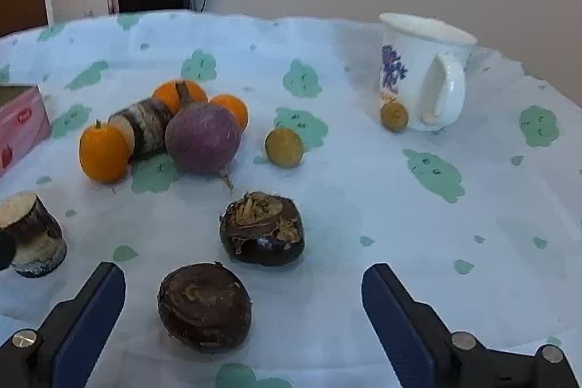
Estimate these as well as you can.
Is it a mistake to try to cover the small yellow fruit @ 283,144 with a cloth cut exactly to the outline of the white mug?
No.

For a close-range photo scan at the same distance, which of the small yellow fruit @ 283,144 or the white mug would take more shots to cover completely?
The white mug.

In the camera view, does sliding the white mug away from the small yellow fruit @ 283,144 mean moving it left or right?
Right.

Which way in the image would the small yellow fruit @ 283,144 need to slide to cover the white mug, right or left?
Right.

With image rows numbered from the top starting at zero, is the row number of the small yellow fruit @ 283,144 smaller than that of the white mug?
No.

